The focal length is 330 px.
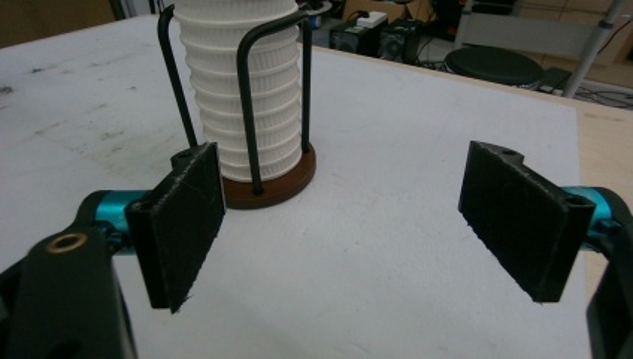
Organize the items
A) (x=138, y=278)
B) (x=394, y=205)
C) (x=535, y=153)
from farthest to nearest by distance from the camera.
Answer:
(x=535, y=153) → (x=394, y=205) → (x=138, y=278)

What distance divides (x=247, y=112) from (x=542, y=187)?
0.161 m

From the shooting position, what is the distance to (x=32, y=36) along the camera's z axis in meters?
1.570

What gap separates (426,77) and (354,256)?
0.326m

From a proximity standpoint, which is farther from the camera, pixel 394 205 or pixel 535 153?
pixel 535 153

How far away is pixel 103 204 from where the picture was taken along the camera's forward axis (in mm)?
79

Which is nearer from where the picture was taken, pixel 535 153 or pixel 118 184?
pixel 118 184

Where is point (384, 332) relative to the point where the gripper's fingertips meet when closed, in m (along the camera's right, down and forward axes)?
(0.028, 0.078, 0.065)

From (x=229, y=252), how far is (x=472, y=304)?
0.155 metres

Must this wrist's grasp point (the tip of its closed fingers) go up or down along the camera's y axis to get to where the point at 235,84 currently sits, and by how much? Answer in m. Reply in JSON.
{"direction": "up", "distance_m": 0.065}

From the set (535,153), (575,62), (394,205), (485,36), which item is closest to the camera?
(394,205)

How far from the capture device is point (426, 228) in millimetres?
235

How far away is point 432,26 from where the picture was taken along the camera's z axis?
265.3cm

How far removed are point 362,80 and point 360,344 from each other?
1.136 ft

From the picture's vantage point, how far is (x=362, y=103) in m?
0.383

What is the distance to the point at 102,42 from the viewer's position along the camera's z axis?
551 mm

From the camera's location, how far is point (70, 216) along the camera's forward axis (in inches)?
9.45

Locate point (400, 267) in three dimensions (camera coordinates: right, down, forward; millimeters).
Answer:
(55, 57, 210)

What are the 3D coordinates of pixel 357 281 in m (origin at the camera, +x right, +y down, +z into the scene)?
(0.026, 0.064, 0.201)

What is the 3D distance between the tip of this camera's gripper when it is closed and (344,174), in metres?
0.171

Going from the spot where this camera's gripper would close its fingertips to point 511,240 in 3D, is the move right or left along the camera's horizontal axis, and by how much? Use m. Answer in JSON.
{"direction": "right", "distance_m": 0.044}

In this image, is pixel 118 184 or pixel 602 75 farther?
pixel 602 75

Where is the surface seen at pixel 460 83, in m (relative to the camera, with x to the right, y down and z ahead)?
(0.193, -0.128, 0.433)

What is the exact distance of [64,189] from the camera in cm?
26.3

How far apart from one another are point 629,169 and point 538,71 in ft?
3.025

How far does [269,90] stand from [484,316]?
0.619ft

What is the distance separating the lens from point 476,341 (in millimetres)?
174
